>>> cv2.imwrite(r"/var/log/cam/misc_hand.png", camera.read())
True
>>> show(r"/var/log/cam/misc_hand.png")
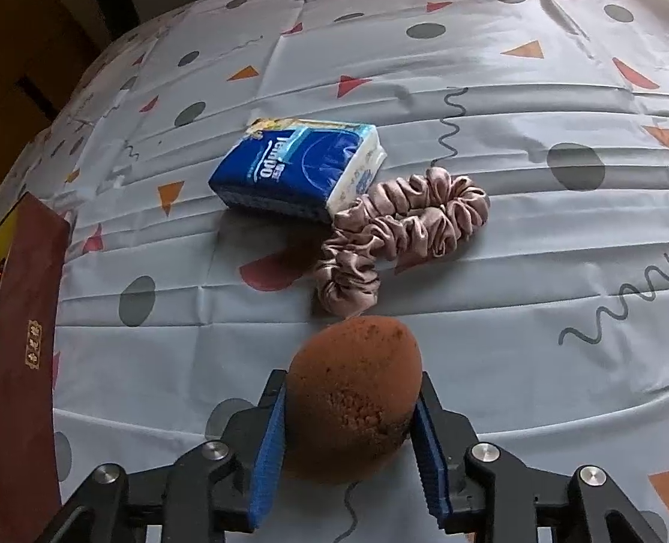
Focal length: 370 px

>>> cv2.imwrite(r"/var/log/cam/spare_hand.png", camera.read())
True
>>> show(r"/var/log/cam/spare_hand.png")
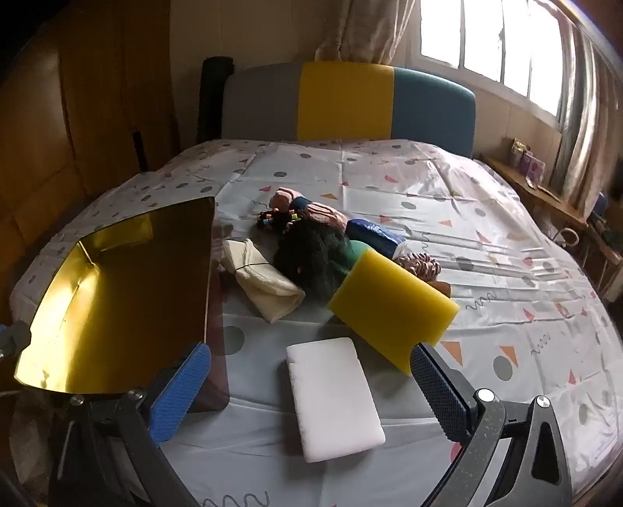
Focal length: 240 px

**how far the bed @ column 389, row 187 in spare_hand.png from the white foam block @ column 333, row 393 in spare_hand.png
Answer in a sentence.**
The segment joining the bed @ column 389, row 187 in spare_hand.png and the white foam block @ column 333, row 393 in spare_hand.png has a length of 45.2 cm.

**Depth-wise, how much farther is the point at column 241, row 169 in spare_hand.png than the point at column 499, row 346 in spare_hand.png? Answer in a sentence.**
The difference in camera distance, the point at column 241, row 169 in spare_hand.png minus the point at column 499, row 346 in spare_hand.png, is 33.5 cm.

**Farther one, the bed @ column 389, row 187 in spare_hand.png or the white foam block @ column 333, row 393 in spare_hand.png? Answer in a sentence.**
Of the bed @ column 389, row 187 in spare_hand.png and the white foam block @ column 333, row 393 in spare_hand.png, the one with the larger depth is the bed.

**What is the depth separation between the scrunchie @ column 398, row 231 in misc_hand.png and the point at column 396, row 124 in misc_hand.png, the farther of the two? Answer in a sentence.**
The difference in camera distance, the point at column 396, row 124 in misc_hand.png minus the scrunchie @ column 398, row 231 in misc_hand.png, is 5.6 cm.

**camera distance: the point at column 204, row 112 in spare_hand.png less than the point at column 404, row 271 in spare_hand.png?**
No

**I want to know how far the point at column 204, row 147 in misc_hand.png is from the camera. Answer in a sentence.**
In camera coordinates, the point at column 204, row 147 in misc_hand.png has a depth of 23.8 cm.

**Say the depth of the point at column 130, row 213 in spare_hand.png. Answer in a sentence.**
The camera sees the point at column 130, row 213 in spare_hand.png at a depth of 41.1 cm.

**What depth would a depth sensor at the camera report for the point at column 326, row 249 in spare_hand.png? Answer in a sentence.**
The estimated depth of the point at column 326, row 249 in spare_hand.png from the camera is 22.9 cm.

